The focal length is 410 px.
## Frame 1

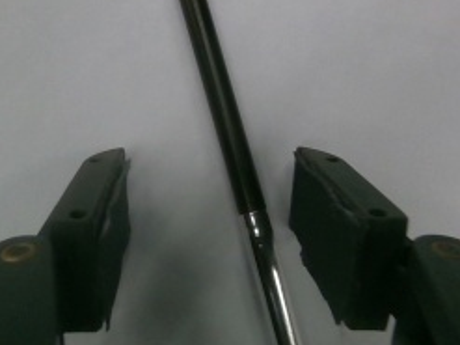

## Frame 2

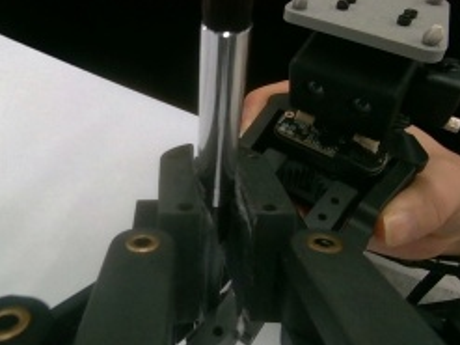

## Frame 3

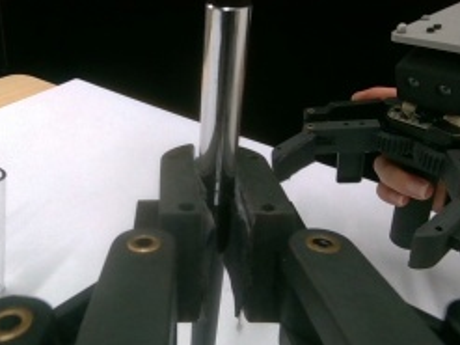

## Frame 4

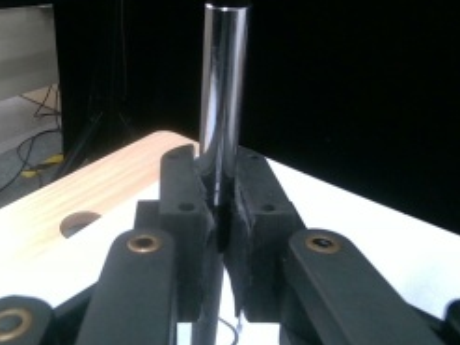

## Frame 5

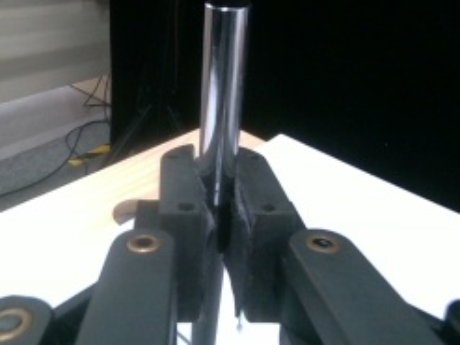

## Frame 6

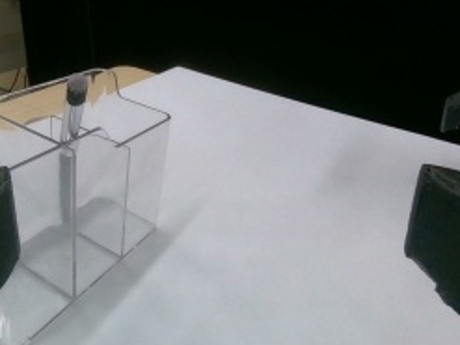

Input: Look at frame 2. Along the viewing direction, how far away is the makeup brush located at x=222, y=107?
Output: 8.4 centimeters
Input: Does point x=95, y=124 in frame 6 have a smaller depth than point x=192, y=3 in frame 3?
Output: yes
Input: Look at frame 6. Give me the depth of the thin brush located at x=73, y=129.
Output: 16.1 centimeters
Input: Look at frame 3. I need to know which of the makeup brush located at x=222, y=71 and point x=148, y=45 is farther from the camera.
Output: point x=148, y=45
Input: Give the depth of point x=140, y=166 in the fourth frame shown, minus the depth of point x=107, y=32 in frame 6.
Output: -86.1 centimeters
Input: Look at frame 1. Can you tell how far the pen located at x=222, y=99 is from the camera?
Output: 11.1 centimeters
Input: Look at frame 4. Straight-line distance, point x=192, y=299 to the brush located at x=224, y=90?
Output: 4.1 centimeters
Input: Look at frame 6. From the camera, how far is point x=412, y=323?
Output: 25.8 centimeters
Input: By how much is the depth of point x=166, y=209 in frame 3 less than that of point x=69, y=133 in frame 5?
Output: 176.9 centimeters
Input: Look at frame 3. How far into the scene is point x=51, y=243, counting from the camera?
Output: 28.0 centimeters
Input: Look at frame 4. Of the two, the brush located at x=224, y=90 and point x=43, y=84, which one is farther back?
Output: point x=43, y=84
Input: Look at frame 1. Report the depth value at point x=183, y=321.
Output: 10.8 centimeters
